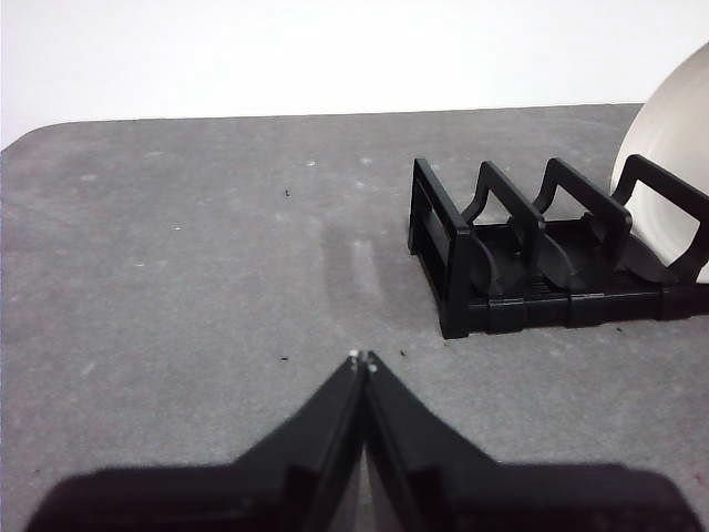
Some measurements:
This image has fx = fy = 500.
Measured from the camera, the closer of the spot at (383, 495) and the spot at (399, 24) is the spot at (383, 495).
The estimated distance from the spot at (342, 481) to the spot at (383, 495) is 0.8 cm.
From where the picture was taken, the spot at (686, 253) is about 33.2 cm away.
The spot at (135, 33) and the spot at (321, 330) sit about 55.5 cm from each other.
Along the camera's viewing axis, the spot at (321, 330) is 32.5 cm out.
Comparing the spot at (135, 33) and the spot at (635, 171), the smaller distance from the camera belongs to the spot at (635, 171).
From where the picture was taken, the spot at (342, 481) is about 9.6 cm away.
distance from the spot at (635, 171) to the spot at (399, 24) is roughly 43.5 cm
